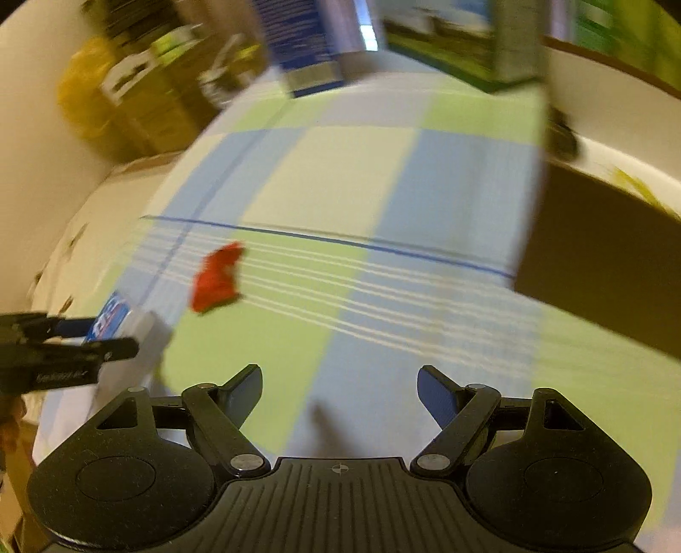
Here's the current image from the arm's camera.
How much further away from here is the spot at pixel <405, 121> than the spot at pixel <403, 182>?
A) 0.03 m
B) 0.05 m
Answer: B
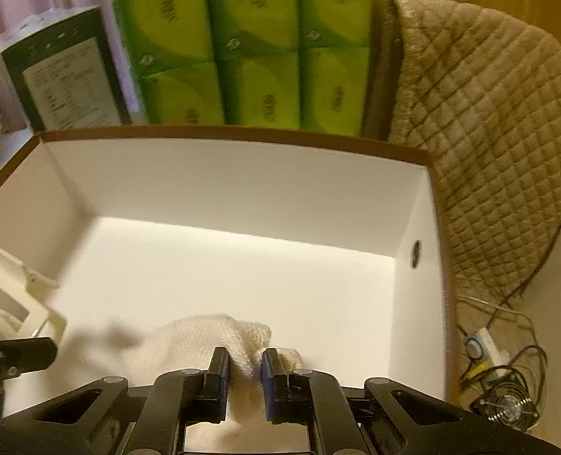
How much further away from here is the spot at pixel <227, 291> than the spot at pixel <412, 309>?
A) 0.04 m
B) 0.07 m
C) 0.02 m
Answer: B
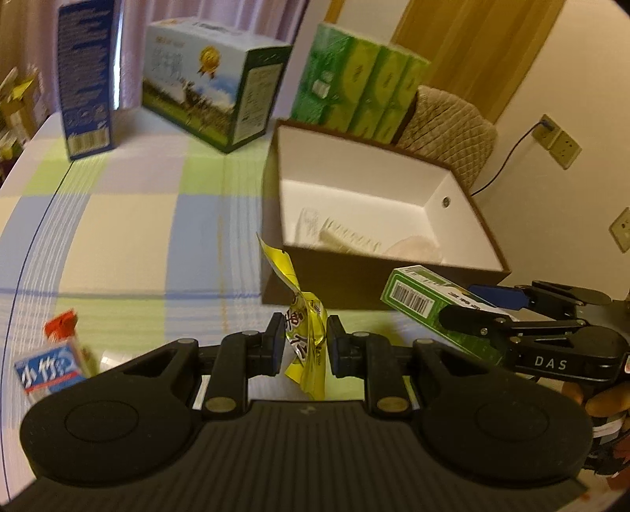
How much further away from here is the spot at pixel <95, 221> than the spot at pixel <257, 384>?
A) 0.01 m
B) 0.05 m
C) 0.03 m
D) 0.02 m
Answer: B
